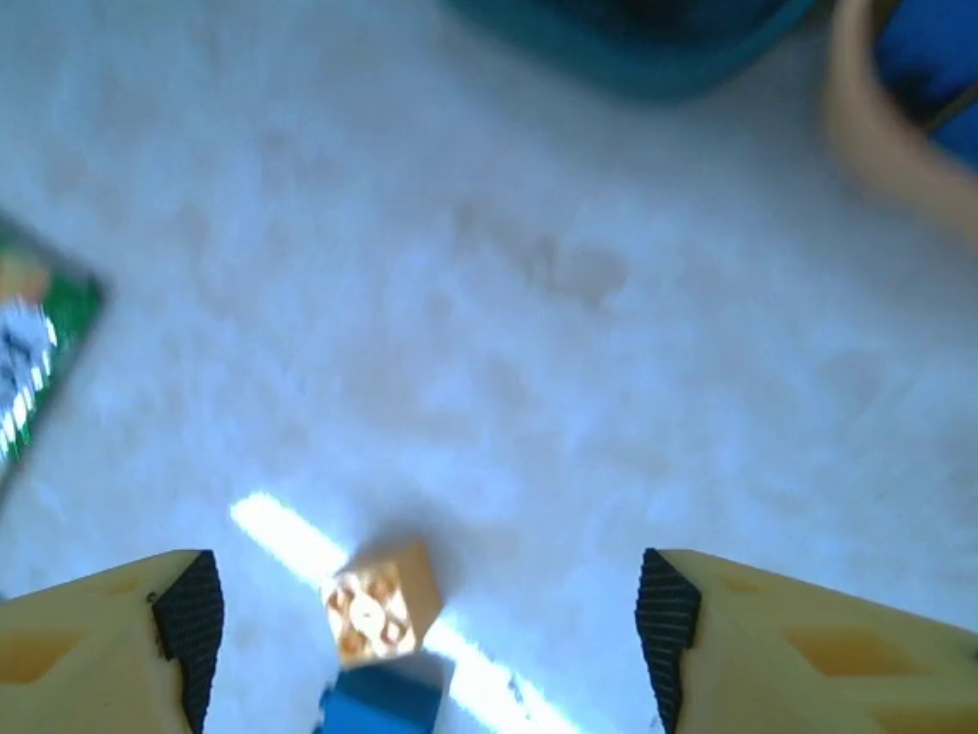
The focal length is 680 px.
Determine the lateral and vertical displacement of the end effector required to align it with the blue lego at (x=371, y=700) in the tool frame. Answer in millimetres. Use signs: + is left and down. -> [22, 169]
How far must the jaws travel forward to reach the level of the blue lego at (x=371, y=700)? Answer in millimetres. -> 102
